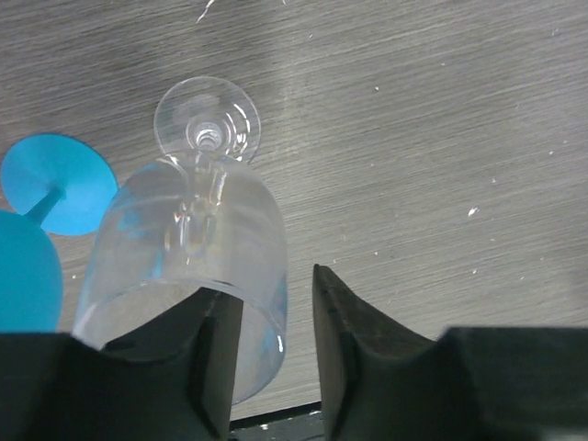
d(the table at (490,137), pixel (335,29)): 136 mm
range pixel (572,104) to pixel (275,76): 210 mm
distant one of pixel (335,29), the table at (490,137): the table at (490,137)
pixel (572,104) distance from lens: 281 mm
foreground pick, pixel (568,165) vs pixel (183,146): pixel (183,146)
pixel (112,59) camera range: 229 mm
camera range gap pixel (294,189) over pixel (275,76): 41 mm
